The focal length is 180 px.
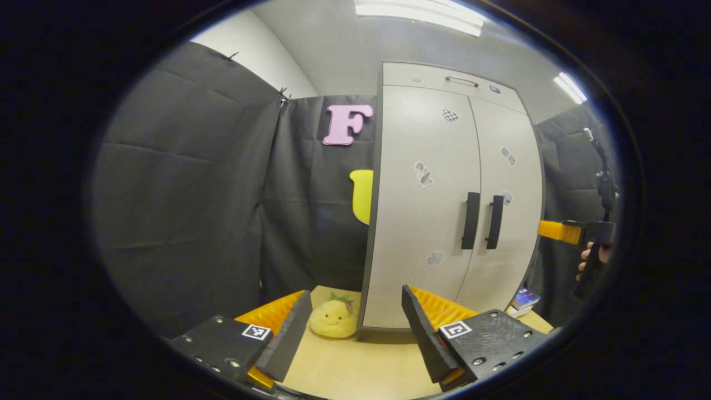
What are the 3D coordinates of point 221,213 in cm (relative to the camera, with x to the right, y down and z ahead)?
(-59.3, 5.2, 63.5)

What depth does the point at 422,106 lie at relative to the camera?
35.6 centimetres

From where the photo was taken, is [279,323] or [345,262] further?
[345,262]

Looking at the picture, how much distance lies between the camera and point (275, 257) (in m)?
0.84

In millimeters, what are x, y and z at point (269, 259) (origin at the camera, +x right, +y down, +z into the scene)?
(-462, 347, 841)

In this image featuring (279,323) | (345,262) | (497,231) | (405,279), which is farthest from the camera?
(345,262)

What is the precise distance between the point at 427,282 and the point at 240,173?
90.4 centimetres

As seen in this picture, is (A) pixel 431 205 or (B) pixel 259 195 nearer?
(A) pixel 431 205

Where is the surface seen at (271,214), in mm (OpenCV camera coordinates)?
(-432, 64, 853)

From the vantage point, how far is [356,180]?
0.76 m

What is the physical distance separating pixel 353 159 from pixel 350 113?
1.052ft

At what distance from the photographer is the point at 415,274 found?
37.1 cm

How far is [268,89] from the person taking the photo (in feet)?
2.77

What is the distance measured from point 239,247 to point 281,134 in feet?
2.37

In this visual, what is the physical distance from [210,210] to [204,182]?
13.7 centimetres

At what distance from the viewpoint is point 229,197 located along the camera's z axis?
2.219 feet

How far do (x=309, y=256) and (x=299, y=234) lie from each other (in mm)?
136

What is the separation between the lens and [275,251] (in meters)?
0.84

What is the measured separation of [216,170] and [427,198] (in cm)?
81.8

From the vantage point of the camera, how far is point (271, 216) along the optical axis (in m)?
0.85

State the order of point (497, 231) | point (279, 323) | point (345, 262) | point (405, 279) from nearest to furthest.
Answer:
point (279, 323) → point (497, 231) → point (405, 279) → point (345, 262)

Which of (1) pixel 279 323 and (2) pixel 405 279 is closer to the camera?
(1) pixel 279 323

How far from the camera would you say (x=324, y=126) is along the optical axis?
2.835ft
